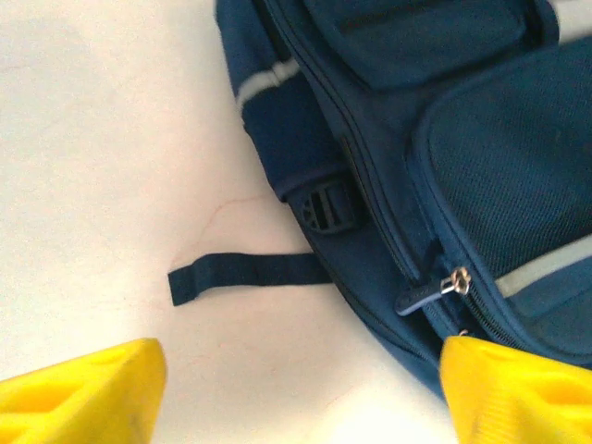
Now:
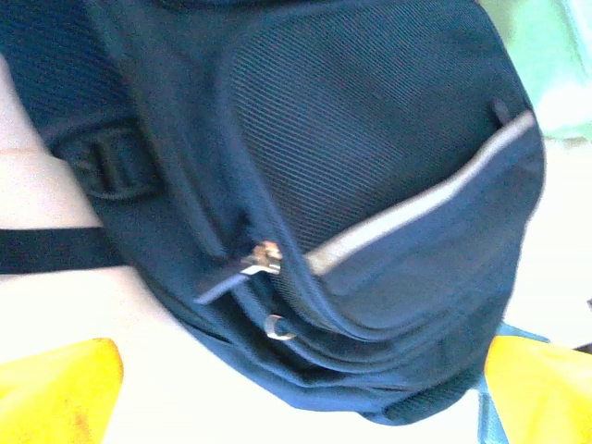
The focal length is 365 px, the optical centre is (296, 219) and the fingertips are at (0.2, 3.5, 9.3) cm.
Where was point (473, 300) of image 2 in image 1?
out of view
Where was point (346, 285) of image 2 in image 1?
[535, 308]
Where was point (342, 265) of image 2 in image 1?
[531, 289]
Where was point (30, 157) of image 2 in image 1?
[262, 203]
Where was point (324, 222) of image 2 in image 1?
[511, 252]
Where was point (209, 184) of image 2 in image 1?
[407, 220]
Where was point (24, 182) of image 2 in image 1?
[259, 221]
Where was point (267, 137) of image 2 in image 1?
[458, 182]
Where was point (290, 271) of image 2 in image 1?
[482, 292]
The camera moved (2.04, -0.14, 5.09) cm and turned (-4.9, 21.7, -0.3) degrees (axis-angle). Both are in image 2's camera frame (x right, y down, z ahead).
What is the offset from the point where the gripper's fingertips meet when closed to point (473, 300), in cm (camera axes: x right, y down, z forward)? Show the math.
Same point in image 1: out of view, so can't triangulate
Estimated depth ≈ 23.1 cm
Right of the camera = (x − centre x) × depth ÷ focal length = (473 − 296) × 23.1 ÷ 365 = 11.2 cm
Down from the camera = (y − centre y) × depth ÷ focal length = (300 − 219) × 23.1 ÷ 365 = 5.1 cm
From the fingertips = (right, down, depth) − fingertips = (11.2, 5.1, 23.1) − (0.2, 3.5, 9.3) = (11.0, 1.6, 13.8) cm
Would the fingertips close on that exact spot? no
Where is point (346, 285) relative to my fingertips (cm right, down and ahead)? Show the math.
Same point in image 1: (535, 308)
Lens distortion: small, but the parallax is too slight for a reliable depth
Estimated depth ≈ 15.8 cm
Right of the camera = (x − centre x) × depth ÷ focal length = (346 − 296) × 15.8 ÷ 365 = 2.2 cm
Down from the camera = (y − centre y) × depth ÷ focal length = (285 − 219) × 15.8 ÷ 365 = 2.9 cm
From the fingertips = (right, down, depth) − fingertips = (2.2, 2.9, 15.8) − (0.2, 3.5, 9.3) = (2.0, -0.6, 6.5) cm
Would the fingertips close on that exact spot? no
